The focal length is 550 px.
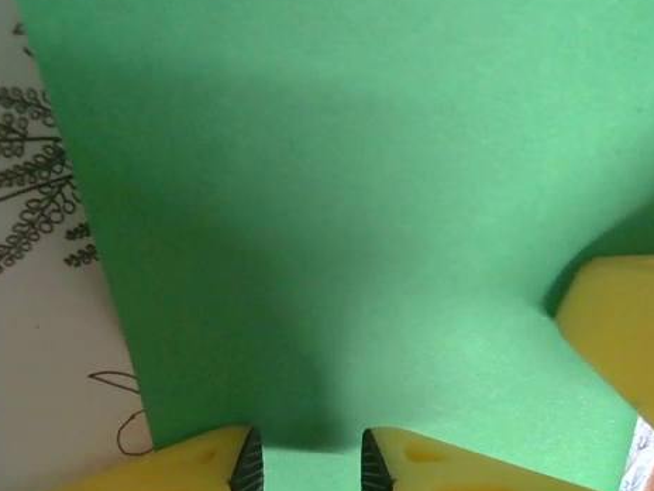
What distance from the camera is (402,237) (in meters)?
0.09

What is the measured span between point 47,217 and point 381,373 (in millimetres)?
58

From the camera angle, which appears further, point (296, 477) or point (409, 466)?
point (296, 477)

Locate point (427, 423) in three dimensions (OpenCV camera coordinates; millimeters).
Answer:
(19, 34, 104)

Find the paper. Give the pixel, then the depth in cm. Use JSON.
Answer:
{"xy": [385, 167], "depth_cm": 8.1}

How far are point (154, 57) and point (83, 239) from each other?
24 mm

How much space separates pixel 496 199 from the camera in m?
0.09

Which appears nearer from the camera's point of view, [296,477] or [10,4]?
[10,4]

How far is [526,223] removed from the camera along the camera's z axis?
95 mm

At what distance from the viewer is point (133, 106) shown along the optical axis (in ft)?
0.21

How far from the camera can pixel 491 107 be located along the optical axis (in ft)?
0.28

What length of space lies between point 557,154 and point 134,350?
73 millimetres

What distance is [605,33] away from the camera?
0.09 m

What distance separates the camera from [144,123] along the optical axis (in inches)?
2.58

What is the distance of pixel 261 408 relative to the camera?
0.09m

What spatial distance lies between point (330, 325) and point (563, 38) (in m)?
0.06

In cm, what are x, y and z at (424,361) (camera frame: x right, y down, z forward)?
(1.7, 2.1, 9.7)
